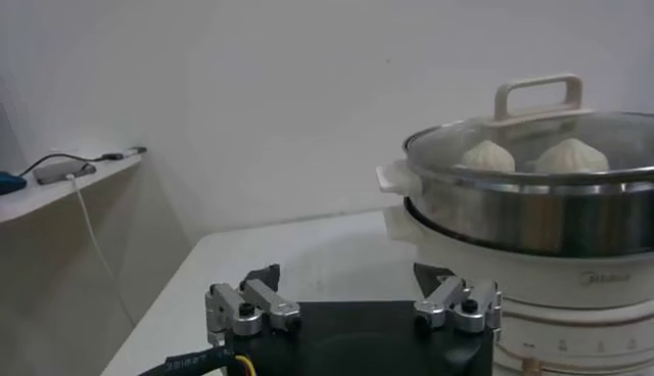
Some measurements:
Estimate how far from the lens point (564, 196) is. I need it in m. 0.255 meters.
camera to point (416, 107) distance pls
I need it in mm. 721 millimeters.
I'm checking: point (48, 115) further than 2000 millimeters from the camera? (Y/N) N.
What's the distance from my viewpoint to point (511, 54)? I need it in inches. 27.2 inches.
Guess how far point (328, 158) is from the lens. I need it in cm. 75.4 centimeters.
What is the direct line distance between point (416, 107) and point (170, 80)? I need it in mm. 525 millimeters.
